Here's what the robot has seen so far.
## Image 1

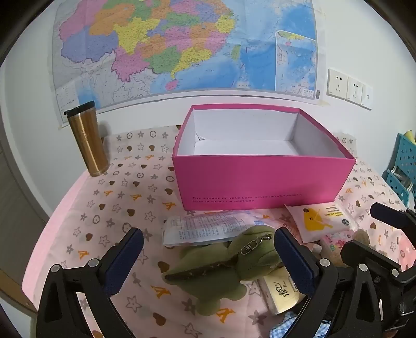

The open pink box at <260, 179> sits 0.211 meters from the camera.
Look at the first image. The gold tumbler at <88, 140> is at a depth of 0.306 meters.
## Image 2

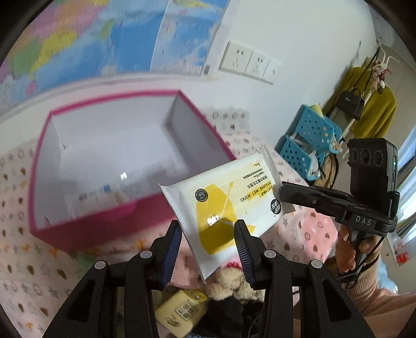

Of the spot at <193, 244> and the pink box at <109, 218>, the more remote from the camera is the pink box at <109, 218>.
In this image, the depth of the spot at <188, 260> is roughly 0.217 meters.
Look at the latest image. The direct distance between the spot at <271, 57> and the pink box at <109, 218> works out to 0.570 meters.
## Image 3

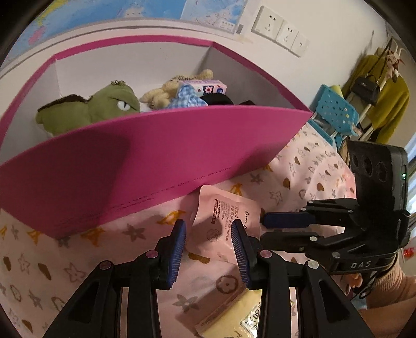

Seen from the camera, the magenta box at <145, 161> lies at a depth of 0.084 meters.
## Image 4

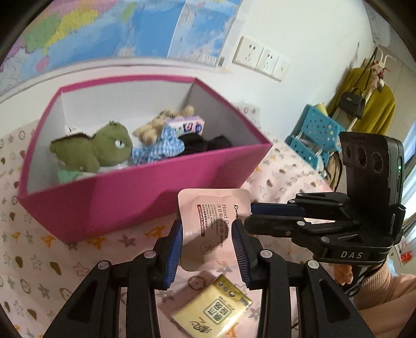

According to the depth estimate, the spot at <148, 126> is 0.273 meters from the camera.
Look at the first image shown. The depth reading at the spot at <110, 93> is 0.365 meters.
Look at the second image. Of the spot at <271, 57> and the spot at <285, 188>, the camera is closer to the spot at <285, 188>.
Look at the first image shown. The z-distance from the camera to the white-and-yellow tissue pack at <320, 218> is 0.209 meters.
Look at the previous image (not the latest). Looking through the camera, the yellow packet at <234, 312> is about 0.090 meters away.
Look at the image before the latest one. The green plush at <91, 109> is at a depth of 0.119 meters.
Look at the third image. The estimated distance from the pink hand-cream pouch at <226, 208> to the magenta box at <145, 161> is 0.091 meters.
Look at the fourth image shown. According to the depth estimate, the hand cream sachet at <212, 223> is 0.127 meters from the camera.
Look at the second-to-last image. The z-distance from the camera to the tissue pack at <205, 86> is 0.196 meters.
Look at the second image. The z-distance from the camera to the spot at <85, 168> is 0.247 meters.
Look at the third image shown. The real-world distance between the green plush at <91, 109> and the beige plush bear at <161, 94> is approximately 0.116 meters.
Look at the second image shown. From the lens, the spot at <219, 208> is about 0.127 meters away.
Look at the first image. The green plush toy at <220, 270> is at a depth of 0.135 meters.
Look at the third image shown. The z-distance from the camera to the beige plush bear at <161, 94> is 0.207 meters.
